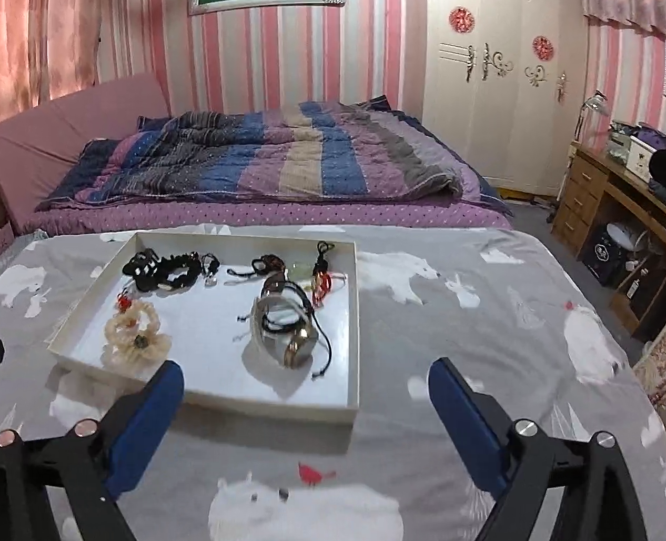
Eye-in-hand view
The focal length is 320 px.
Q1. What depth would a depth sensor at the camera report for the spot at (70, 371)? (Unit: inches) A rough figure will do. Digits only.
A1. 10

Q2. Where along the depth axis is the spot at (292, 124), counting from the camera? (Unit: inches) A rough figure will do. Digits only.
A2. 75

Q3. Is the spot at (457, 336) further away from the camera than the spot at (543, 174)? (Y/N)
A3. N

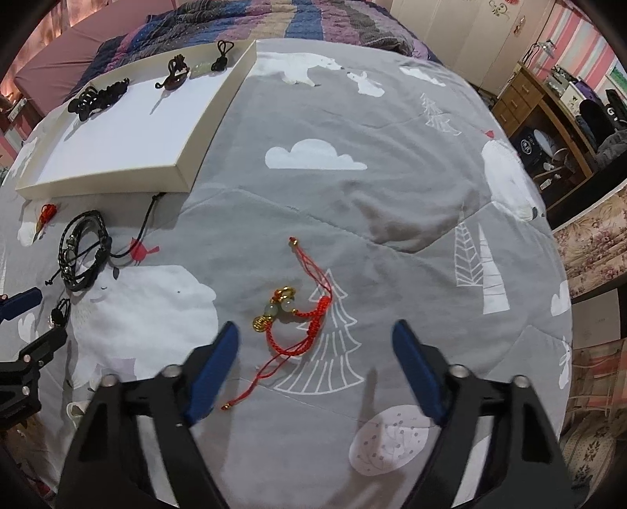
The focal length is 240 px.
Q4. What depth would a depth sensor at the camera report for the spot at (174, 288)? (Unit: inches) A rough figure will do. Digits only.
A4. 6

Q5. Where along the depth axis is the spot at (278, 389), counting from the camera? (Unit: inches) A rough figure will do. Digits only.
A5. 5

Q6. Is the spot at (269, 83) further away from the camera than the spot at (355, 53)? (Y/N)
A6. N

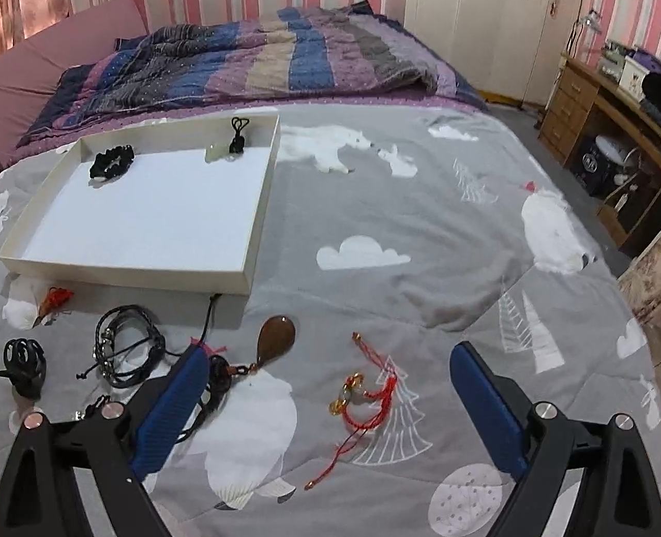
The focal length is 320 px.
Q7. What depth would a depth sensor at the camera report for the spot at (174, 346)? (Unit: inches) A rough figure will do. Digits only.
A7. 9

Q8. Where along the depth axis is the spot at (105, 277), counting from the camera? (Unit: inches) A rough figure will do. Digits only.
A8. 9

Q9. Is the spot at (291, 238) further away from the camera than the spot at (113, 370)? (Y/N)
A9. Y

